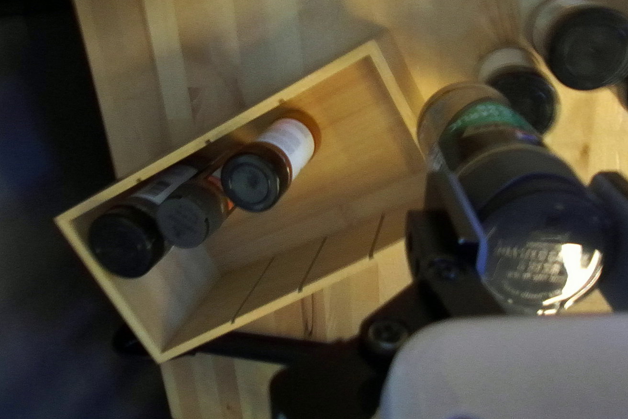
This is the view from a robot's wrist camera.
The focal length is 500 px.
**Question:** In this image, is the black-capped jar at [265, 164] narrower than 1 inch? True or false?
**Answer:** false

